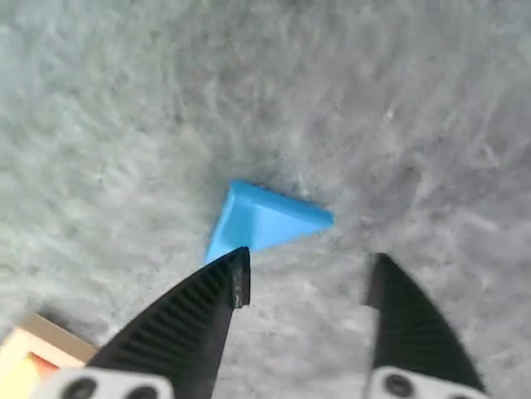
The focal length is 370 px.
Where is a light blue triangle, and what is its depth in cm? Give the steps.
Position in the image: (260, 223)
Edge pixels: (256, 187), (271, 245)
Apparent size = √((271 - 256)² + (245 - 187)²) = 60 px
Physical size ≈ 2.2 cm
Distance = focal length · physical size / apparent size = 370 · 2.2 / 60 = 13.6 cm
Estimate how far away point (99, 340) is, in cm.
15.8
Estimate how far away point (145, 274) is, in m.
0.143
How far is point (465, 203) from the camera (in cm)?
12.6
